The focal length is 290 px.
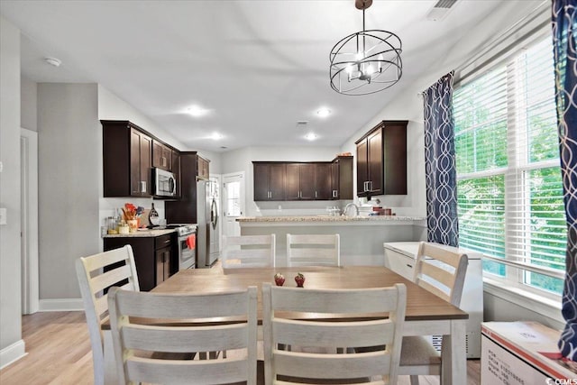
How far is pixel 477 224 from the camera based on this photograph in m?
2.58

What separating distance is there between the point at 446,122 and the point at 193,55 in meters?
2.47

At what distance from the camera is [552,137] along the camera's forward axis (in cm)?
187

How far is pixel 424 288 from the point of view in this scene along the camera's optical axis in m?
1.55

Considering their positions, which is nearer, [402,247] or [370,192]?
[402,247]

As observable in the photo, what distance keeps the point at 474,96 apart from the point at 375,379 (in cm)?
245

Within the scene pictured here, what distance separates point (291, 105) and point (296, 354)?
380 centimetres

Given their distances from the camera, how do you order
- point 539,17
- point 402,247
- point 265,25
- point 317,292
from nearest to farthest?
point 317,292 < point 539,17 < point 265,25 < point 402,247

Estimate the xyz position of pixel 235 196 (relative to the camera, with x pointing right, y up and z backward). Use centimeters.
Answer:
(-138, -9, -771)

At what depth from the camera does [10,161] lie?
2.39m

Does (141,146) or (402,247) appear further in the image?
(141,146)

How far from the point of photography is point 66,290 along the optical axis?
3.50 m

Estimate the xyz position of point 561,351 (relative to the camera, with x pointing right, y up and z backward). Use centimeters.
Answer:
(130, -75, -140)

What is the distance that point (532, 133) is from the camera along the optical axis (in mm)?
2023

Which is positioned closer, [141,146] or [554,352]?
[554,352]

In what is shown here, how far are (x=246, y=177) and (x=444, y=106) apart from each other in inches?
207

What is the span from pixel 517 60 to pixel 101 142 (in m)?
4.24

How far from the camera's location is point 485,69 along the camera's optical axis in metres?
2.39

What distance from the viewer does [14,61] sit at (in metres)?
2.45

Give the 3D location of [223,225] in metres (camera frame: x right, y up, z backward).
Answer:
(-1.72, -0.88, -7.77)

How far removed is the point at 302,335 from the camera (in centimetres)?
92

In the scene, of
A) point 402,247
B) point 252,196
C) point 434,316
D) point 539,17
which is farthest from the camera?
point 252,196

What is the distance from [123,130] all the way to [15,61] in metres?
1.26
